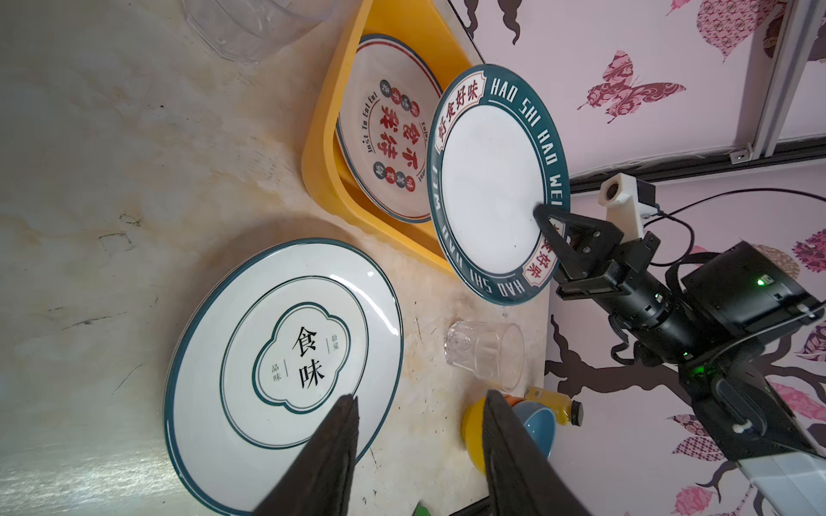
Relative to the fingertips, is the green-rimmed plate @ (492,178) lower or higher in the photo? Higher
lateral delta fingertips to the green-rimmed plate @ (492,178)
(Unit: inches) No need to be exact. Right 3 inches
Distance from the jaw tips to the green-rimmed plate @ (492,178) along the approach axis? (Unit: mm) Approx. 213 millimetres
